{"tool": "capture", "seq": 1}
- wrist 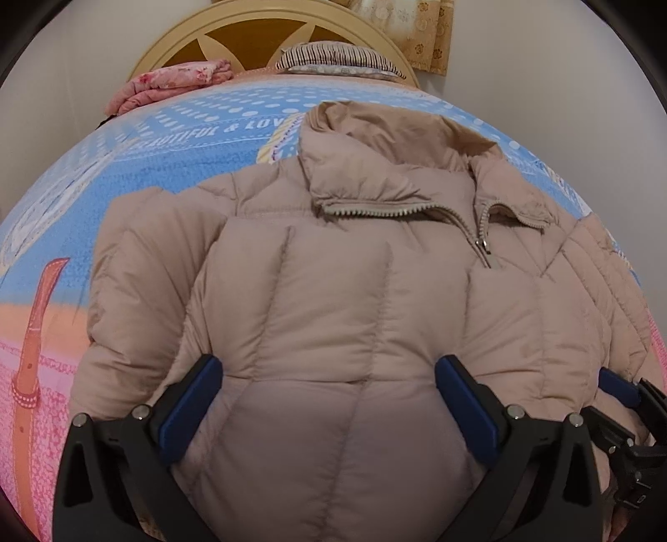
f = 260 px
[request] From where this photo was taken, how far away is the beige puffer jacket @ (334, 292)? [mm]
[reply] 109 millimeters
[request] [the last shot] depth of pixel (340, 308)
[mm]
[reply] 105 millimeters
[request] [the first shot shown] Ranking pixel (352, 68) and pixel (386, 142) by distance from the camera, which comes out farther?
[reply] pixel (352, 68)
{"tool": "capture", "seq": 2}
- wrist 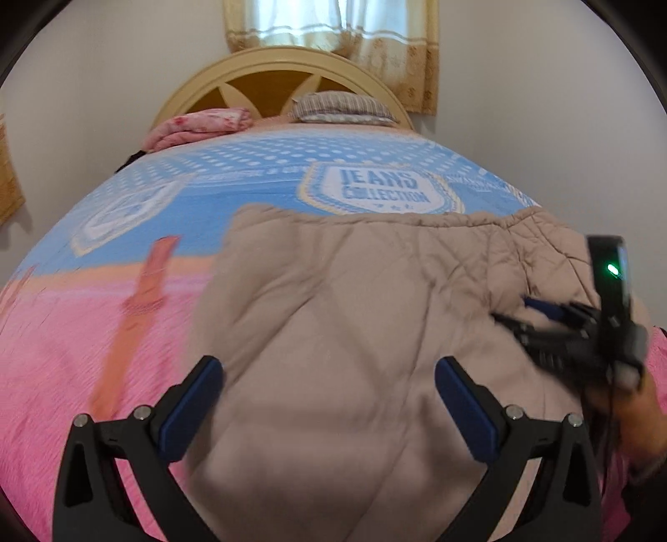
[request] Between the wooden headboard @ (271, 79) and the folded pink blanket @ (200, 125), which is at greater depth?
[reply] the wooden headboard
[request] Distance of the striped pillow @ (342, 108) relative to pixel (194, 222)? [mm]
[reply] 1239 millimeters
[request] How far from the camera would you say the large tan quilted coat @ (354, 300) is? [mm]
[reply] 163 millimeters
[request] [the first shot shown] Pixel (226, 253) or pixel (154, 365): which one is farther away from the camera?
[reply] pixel (226, 253)
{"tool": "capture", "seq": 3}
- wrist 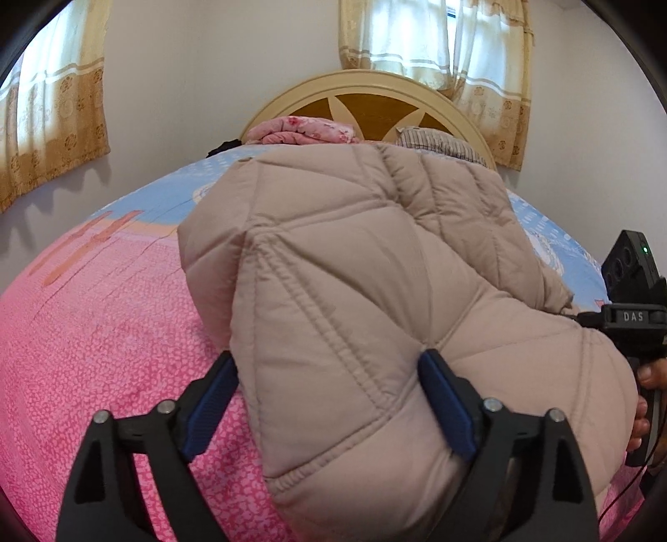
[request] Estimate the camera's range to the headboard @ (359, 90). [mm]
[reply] 1323 millimeters
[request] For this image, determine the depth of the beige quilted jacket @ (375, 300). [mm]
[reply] 95 millimeters
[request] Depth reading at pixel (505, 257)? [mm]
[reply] 145 millimeters
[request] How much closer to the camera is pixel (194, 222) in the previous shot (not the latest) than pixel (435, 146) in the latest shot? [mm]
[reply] 873 millimeters
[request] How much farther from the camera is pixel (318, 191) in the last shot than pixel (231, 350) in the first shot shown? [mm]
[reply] 24 millimeters
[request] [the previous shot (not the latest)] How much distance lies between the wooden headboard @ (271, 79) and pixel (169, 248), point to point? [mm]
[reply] 1542 millimeters
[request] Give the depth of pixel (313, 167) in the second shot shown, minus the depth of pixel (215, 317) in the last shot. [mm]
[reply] 430 millimeters
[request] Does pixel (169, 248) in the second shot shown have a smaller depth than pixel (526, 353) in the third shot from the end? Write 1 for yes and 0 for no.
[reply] 0
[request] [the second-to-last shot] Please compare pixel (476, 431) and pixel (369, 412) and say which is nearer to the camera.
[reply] pixel (476, 431)
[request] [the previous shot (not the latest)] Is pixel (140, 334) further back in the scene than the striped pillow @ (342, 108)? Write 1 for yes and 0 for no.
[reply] 0
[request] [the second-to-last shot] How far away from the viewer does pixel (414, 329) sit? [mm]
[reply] 147 millimeters
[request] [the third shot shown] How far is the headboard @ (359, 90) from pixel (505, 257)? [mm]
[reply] 1732 millimeters
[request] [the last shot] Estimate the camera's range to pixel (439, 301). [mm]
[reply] 113 millimeters
